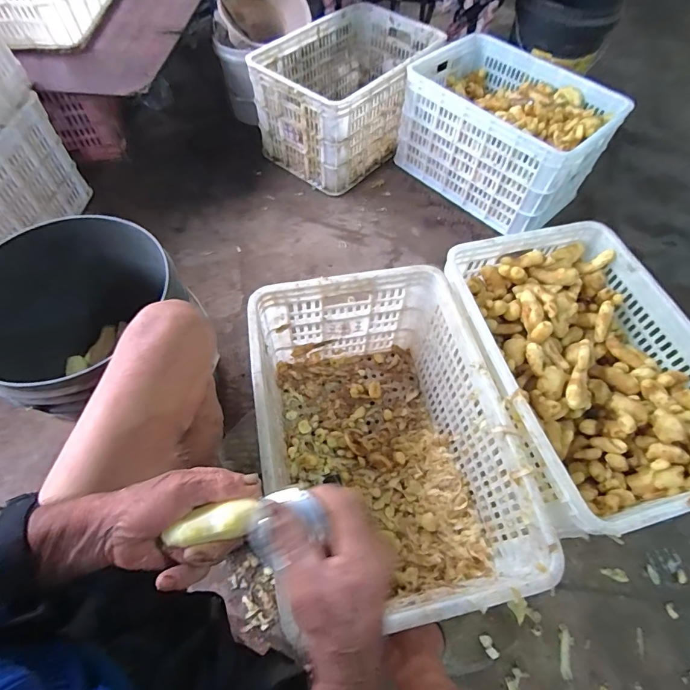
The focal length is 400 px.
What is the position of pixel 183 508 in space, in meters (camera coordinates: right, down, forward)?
(-0.129, 0.130, 0.319)

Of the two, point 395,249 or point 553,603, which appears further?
point 395,249

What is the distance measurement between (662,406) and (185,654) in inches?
30.17

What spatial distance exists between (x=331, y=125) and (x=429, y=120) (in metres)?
0.300

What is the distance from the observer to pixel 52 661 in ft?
1.007

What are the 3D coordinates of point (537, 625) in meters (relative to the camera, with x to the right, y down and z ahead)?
(0.339, 0.495, 0.707)

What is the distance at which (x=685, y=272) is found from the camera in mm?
1210

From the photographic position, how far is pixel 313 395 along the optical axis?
896mm

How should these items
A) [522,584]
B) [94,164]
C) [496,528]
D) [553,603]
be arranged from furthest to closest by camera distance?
1. [94,164]
2. [553,603]
3. [496,528]
4. [522,584]

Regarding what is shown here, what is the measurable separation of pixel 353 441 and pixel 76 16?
1.346 meters

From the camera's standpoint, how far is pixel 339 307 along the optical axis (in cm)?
78.9

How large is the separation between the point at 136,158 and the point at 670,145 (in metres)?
1.961

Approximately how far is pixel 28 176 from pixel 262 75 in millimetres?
664

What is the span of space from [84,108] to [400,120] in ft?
3.137

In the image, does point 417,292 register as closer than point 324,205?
Yes

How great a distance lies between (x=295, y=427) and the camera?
0.856 metres

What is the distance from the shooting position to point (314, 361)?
929mm

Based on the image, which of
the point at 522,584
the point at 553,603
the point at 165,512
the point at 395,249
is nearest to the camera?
the point at 165,512

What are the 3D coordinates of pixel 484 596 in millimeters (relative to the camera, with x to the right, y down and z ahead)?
(167, 302, 480)

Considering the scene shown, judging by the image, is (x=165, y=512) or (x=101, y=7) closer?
(x=165, y=512)

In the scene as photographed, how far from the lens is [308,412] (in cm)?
87.7

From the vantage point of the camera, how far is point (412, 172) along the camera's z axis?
1321mm

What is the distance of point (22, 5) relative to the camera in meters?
1.022
